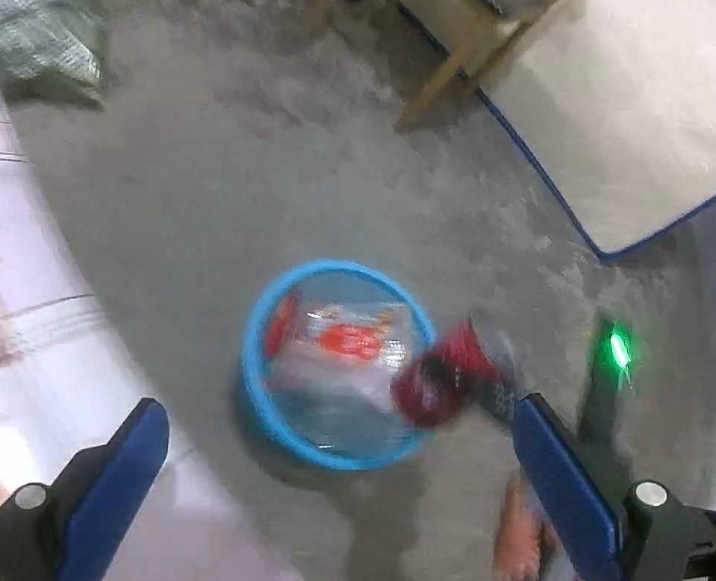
Q1. Tell me the distance from the viewpoint to point 634,273. Report lengths in centimeters. Just the number.
A1. 135.3

Q2. Along the viewing direction, how far away is point 302,560, in centimeters? Just the number.
A2. 59.8

Q3. I want to know how far point 586,320 is from the camera. Report lengths in centimeters. Just the number.
A3. 111.4

Q4. Based on this photo, what's the distance between point 381,341 and point 664,315, in centimeters? Just the number.
A4. 134.1

Q5. How far away does point 381,341 sit from the point where this was shot, in centimeters? Just the number.
A5. 54.5

Q6. Along the viewing direction, how far away is point 301,521, in centimeters? Just the number.
A6. 62.3

